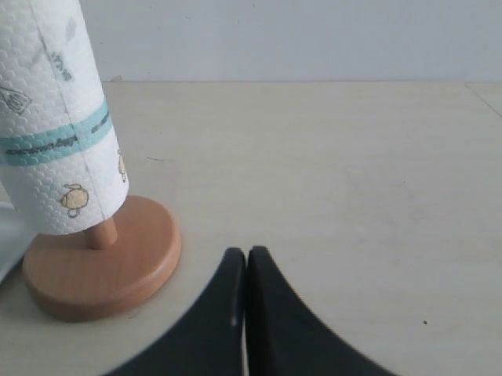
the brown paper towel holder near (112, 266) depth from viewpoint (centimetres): 31.4
